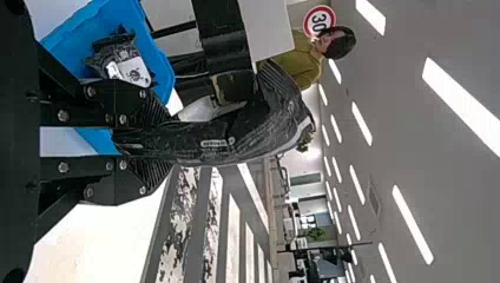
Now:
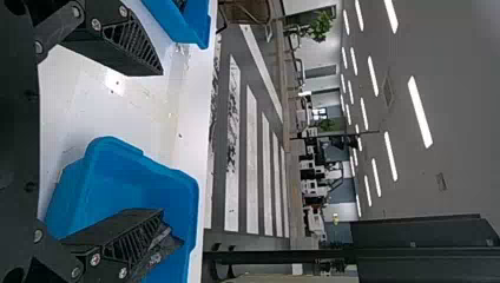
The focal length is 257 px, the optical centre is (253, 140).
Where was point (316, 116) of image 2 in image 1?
[305, 224]
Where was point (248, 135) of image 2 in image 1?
[228, 249]
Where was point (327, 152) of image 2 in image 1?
[319, 267]
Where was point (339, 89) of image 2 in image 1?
[325, 196]
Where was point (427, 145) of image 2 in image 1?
[428, 261]
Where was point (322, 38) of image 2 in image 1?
[304, 148]
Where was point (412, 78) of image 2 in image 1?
[395, 186]
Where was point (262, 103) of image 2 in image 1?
[246, 212]
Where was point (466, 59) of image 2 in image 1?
[443, 170]
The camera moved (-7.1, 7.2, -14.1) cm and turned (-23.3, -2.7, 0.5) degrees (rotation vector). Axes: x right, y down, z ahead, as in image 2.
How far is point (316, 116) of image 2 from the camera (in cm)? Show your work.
In image 1: (305, 224)
Lens distortion: small
Corrected for the turn = (305, 224) rotated by (23.3, 2.7, -0.5) degrees = (315, 116)
Parallax in x = 315 − 316 = -1 px, too small to triangulate
Depth by eye ≈ 826.2 cm
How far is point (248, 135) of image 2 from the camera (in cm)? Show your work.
In image 1: (228, 249)
Lens distortion: small
Corrected for the turn = (228, 249) rotated by (23.3, 2.7, -0.5) degrees = (242, 139)
Parallax in x = 242 − 248 = -6 px, too small to triangulate
Depth by eye ≈ 379.6 cm
